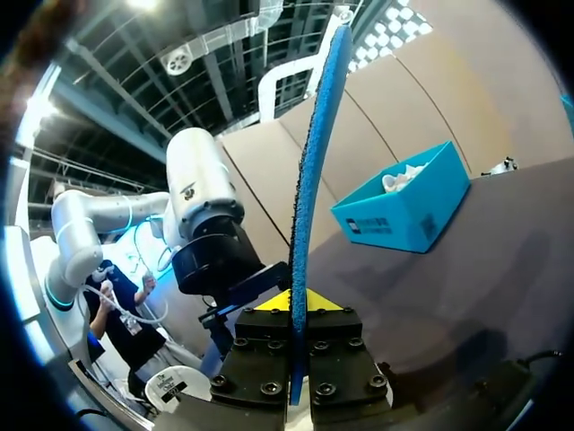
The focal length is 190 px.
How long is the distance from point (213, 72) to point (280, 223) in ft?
14.57

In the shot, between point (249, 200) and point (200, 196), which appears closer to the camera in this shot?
point (200, 196)

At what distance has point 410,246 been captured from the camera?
13.98 inches

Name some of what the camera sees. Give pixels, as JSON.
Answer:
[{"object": "insole", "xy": [313, 180]}]

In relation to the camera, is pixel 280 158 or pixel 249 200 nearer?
pixel 249 200

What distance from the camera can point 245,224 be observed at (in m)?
1.52

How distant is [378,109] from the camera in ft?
5.37

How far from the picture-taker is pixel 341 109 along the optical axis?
173.0cm

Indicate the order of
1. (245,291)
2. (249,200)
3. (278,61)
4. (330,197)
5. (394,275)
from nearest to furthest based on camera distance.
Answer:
1. (245,291)
2. (394,275)
3. (249,200)
4. (330,197)
5. (278,61)

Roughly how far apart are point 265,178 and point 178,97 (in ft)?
14.44

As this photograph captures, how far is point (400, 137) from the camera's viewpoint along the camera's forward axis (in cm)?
166.9

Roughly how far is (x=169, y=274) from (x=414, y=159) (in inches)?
84.03

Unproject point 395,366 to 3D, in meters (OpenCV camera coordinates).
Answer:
(0.117, 0.179, 0.158)

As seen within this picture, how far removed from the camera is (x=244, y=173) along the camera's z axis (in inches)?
61.16

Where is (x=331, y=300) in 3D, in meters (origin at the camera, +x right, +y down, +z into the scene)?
(0.073, 0.182, 0.403)

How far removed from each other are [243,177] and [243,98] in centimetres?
479.1

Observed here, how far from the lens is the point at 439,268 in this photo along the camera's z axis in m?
0.25

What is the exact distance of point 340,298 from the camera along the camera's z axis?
15.26 inches
